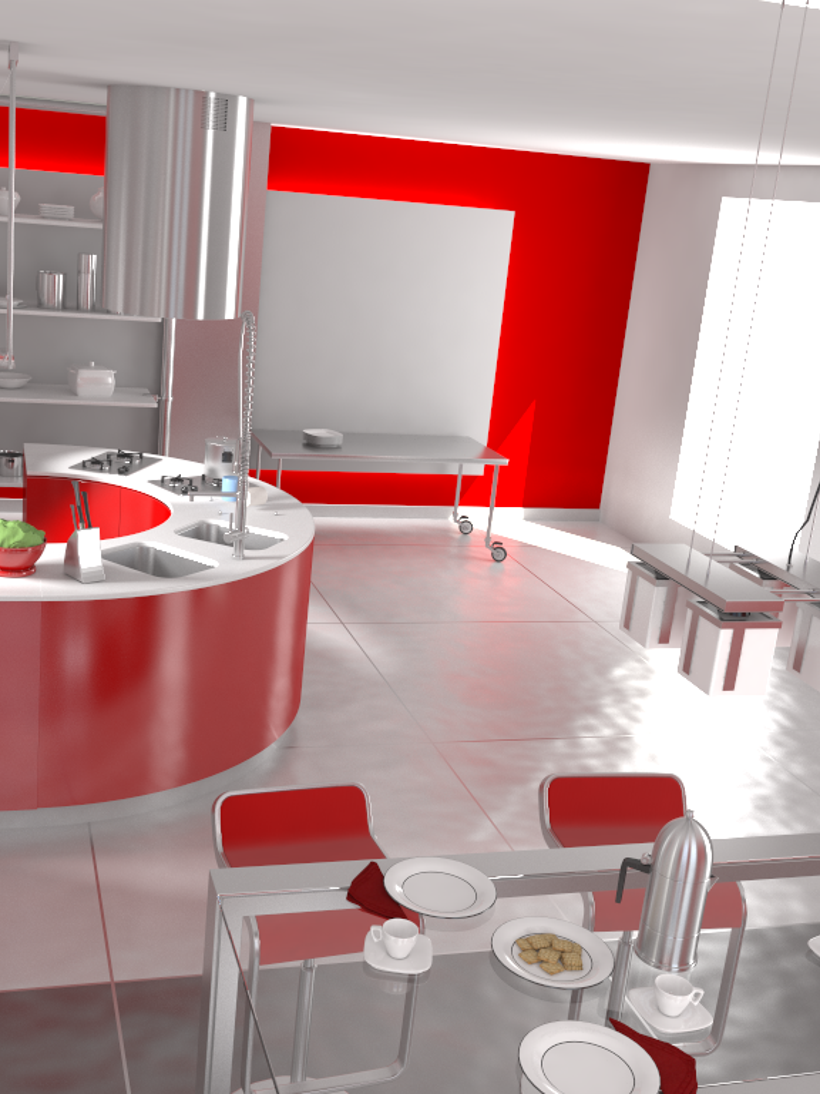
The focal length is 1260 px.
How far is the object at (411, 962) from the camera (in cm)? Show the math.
Edges: (363, 951), (432, 956)
Real span ~ 12.1 cm
Span in pixels = sqrt((432 - 363)**2 + (956 - 951)**2) = 69 px
Depth = focal length * real span / span in pixels = 1260 * 12.1 / 69 = 221.0 cm
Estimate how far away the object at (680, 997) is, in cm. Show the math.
Edges: (655, 993), (703, 993)
Real span ~ 8.0 cm
Span in pixels = 703 - 655 = 48 px
Depth = focal length * real span / span in pixels = 1260 * 8.0 / 48 = 210.0 cm
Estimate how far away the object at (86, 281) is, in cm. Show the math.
Edges: (88, 253), (87, 310)
Real span ~ 34.0 cm
Span in pixels = sqrt((88 - 87)**2 + (310 - 253)**2) = 57 px
Depth = focal length * real span / span in pixels = 1260 * 34.0 / 57 = 751.6 cm
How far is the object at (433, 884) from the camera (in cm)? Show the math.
Edges: (384, 883), (495, 892)
Real span ~ 21.2 cm
Span in pixels = sqrt((495 - 384)**2 + (892 - 883)**2) = 111 px
Depth = focal length * real span / span in pixels = 1260 * 21.2 / 111 = 240.6 cm
